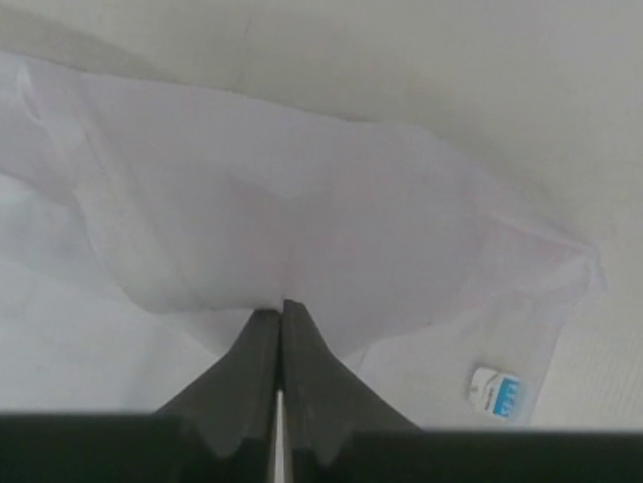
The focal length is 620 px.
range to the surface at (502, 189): 343 millimetres.
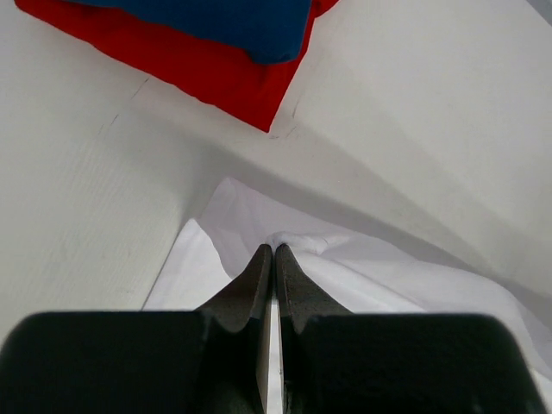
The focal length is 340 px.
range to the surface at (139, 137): 275 millimetres.
